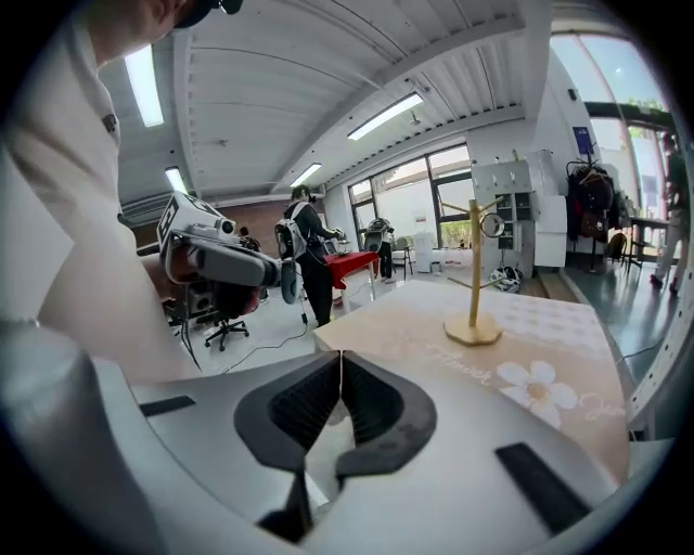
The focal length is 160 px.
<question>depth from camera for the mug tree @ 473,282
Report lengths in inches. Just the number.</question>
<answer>13.7</answer>
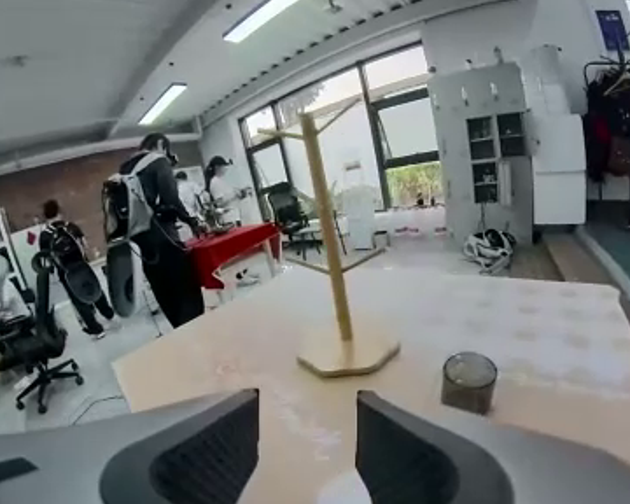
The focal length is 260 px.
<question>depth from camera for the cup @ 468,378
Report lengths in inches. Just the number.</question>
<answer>8.5</answer>
